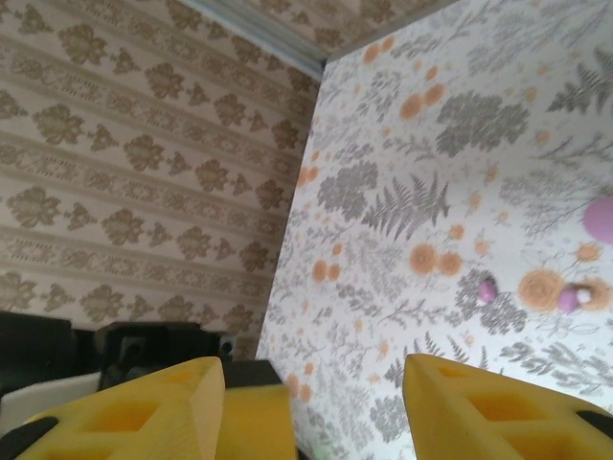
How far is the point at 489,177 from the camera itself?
436 millimetres

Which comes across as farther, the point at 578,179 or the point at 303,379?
the point at 303,379

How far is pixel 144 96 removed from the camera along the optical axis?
68.2 centimetres

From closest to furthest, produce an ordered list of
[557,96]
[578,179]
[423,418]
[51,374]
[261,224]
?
[423,418] < [51,374] < [578,179] < [557,96] < [261,224]

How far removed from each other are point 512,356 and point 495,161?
0.218 m

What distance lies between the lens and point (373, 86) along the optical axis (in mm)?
656

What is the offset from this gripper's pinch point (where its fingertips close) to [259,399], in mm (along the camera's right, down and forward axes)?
(-18, 21, 32)

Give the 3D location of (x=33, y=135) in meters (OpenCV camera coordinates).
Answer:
(-0.444, -0.151, 0.594)

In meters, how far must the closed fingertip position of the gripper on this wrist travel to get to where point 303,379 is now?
0.573

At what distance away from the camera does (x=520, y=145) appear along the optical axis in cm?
41.5

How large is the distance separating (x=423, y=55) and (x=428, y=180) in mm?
212

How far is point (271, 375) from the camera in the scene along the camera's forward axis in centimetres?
15.0

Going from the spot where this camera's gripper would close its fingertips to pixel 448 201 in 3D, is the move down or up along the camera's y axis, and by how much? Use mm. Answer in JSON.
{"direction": "up", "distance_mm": 71}

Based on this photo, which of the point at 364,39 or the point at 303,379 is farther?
the point at 364,39

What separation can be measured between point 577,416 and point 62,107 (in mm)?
752

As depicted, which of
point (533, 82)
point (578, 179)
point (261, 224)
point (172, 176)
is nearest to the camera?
point (578, 179)

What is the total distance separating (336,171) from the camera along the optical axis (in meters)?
0.686

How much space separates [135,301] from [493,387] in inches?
28.82

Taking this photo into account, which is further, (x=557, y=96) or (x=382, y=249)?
(x=382, y=249)

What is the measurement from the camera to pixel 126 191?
2.223ft

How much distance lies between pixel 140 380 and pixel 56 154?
2.224 feet

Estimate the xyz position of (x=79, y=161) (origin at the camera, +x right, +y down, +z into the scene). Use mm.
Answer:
(-392, -117, 633)

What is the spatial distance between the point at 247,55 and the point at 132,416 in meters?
0.827

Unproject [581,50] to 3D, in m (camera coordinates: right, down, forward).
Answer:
(0.284, -0.187, 0.386)

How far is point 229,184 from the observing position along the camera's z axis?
2.580 feet

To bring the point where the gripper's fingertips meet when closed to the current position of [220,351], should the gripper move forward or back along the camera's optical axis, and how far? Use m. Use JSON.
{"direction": "forward", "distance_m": 0.085}

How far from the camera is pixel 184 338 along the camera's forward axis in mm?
172
